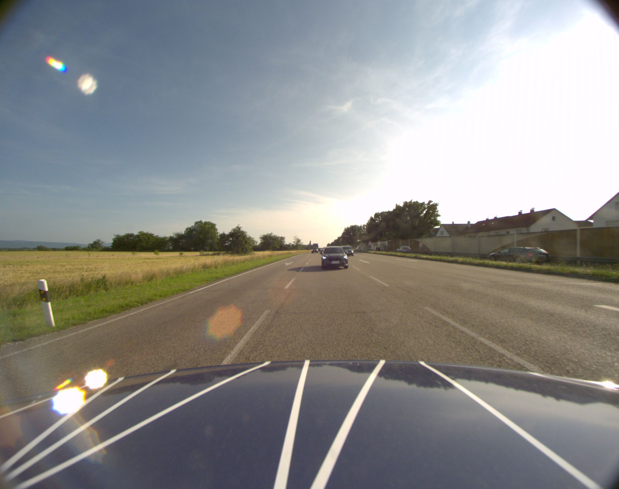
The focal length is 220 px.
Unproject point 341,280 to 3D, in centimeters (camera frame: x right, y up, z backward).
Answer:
(149, -168, -1031)

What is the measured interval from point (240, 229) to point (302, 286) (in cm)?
3380

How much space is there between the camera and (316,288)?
892cm

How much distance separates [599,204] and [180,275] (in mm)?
57174

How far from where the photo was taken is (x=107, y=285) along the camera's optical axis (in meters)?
9.45

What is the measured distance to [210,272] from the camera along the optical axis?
49.9ft

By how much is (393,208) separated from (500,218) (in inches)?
1008

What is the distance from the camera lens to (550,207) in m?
46.2

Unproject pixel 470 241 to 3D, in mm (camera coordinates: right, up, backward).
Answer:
(23617, 454, -32847)

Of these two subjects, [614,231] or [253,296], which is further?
[614,231]

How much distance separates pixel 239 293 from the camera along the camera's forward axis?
27.5ft

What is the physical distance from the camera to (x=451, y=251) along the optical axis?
34.8 metres

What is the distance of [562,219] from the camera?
46.2 metres

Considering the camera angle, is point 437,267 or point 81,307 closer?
point 81,307

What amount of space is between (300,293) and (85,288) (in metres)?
8.55

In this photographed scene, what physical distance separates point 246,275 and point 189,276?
10.8ft

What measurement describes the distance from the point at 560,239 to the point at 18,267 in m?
47.5

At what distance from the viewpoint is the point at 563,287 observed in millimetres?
7224

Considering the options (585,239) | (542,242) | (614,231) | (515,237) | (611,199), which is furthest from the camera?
(611,199)

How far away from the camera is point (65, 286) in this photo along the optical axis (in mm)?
8424

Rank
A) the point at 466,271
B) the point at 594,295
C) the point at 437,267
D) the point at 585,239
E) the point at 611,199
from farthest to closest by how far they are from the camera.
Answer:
the point at 611,199
the point at 585,239
the point at 437,267
the point at 466,271
the point at 594,295

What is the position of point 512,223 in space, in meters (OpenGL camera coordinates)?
(45.83, 4.66, -50.93)
